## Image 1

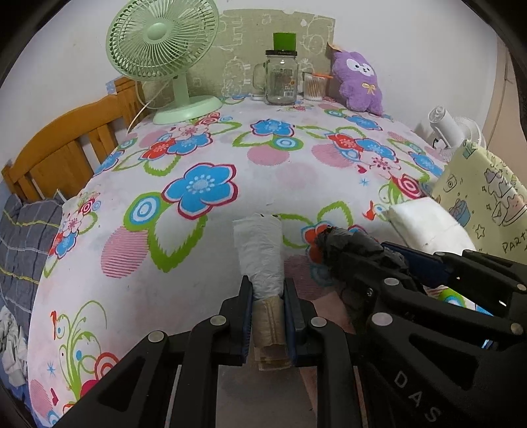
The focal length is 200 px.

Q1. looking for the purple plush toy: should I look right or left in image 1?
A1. right

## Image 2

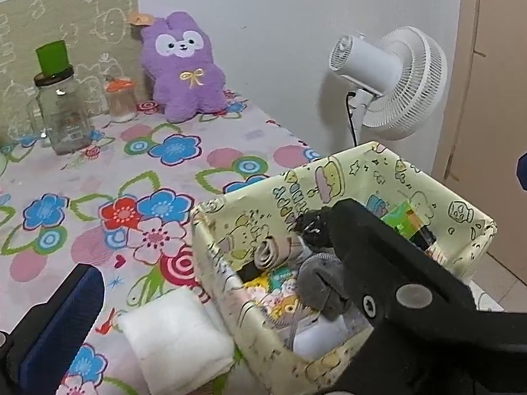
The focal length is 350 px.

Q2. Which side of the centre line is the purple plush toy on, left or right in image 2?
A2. left

